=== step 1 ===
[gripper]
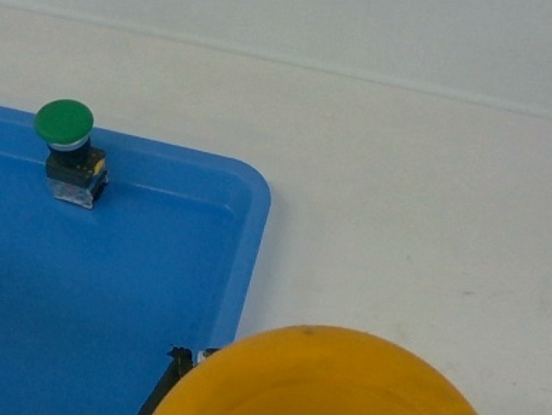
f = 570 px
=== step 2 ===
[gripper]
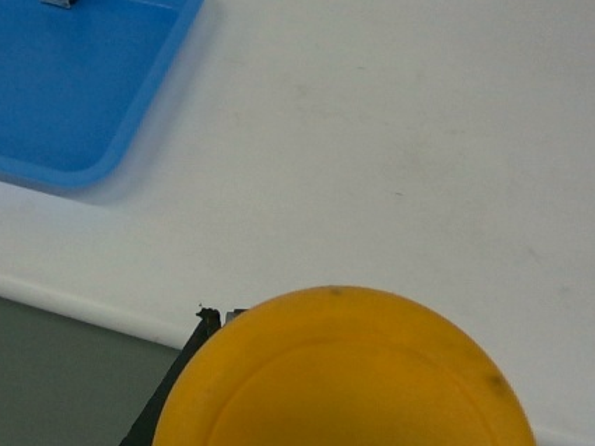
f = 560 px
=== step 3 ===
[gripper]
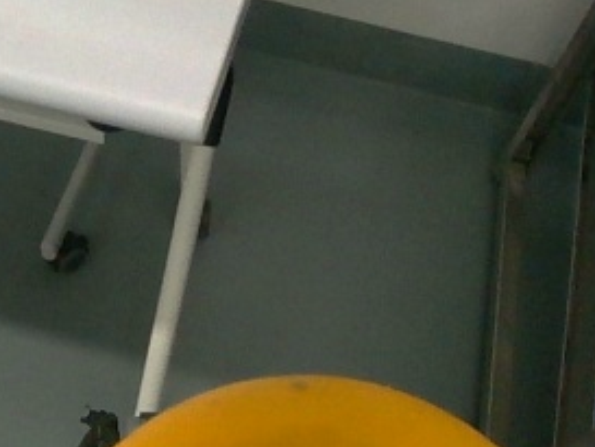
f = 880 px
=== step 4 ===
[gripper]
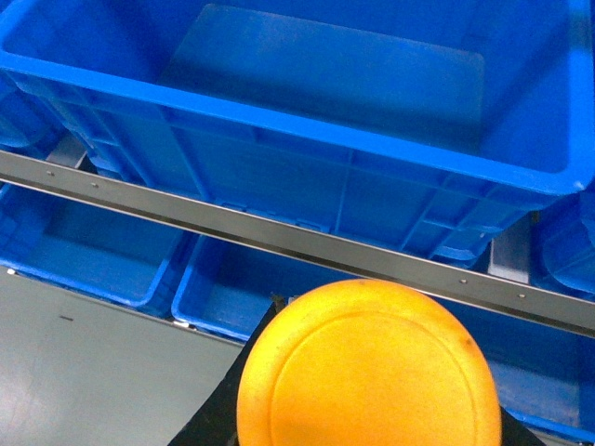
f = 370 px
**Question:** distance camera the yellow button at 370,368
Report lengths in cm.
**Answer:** 6.4cm

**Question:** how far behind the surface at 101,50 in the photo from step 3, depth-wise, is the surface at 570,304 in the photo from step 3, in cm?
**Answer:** 58.9cm

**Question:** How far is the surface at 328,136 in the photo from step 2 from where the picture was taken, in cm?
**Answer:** 45.7cm

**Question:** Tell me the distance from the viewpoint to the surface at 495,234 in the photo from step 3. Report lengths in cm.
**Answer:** 130.9cm

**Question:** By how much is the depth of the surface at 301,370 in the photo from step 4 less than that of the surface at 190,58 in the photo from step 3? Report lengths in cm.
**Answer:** 43.0cm

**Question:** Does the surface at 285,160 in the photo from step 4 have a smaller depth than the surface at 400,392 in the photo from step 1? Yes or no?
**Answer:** no

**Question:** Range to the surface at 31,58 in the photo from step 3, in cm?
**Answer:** 47.4cm

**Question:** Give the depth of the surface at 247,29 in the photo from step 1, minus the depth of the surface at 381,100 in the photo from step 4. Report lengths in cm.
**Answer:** 8.8cm

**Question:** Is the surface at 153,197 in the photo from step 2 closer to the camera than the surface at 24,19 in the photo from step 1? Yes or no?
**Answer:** yes

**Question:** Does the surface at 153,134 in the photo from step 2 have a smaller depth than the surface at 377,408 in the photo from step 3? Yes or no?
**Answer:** no

